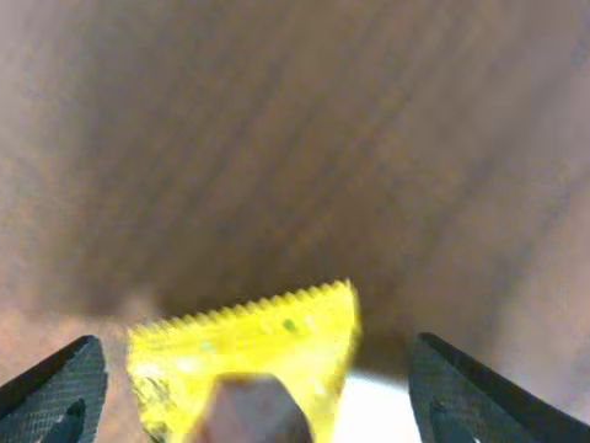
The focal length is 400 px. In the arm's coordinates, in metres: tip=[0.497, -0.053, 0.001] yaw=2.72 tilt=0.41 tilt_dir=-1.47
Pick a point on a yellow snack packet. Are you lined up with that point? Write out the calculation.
Yellow snack packet: pixel (268, 326)
Where the gripper would land: (251, 366)
Gap right in the image ≈ 0.004 m
Gap up in the image ≈ 0.010 m
Image right, in the arm's axes = (cos(yaw), sin(yaw)) = (cos(2.72), sin(2.72)) = (-0.912, 0.409)
Image up, in the arm's axes = (-sin(yaw), cos(yaw)) = (-0.409, -0.912)
Move = gap right × image right + gap up × image up = 0.004 × (-0.912, 0.409) + 0.010 × (-0.409, -0.912) = (-0.008, -0.007) m
New position = tip + move = (0.497, -0.053) + (-0.008, -0.007) = (0.489, -0.060) m
Distance to move = √((-0.008)² + (-0.007)²) = 0.011 m
Lined up (within 0.02 m)? 0.011 < 0.02, so yes
